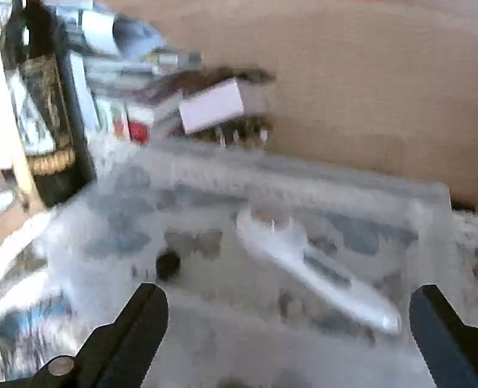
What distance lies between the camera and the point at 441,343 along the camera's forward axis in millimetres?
80

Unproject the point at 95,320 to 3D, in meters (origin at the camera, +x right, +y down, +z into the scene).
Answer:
(-0.107, 0.091, 0.247)

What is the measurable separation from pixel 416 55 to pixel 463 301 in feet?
0.781

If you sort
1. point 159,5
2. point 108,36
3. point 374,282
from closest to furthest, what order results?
point 374,282, point 108,36, point 159,5

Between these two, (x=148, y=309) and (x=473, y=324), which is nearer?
(x=148, y=309)

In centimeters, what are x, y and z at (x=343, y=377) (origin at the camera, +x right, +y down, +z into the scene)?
(6.2, 11.5, 20.5)

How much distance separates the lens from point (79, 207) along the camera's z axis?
1.171 feet

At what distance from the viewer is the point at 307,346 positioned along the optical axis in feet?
0.744

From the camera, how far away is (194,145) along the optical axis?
318mm

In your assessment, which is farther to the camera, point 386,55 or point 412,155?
point 412,155

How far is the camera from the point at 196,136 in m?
0.390

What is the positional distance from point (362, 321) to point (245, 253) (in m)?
0.111

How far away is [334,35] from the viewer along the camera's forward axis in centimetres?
34.9

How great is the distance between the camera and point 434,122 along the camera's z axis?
347mm

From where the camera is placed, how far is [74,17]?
316 millimetres

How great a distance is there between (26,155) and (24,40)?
11.7 cm

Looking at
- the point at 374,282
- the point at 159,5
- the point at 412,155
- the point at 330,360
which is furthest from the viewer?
the point at 159,5

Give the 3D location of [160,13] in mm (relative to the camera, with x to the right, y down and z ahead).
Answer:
(-103, -221, 414)

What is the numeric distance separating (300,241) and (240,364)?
4.02 inches

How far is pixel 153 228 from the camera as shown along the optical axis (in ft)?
1.098

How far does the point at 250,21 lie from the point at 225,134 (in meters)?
0.129

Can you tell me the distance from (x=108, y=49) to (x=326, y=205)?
269 mm

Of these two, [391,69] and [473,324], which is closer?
[473,324]
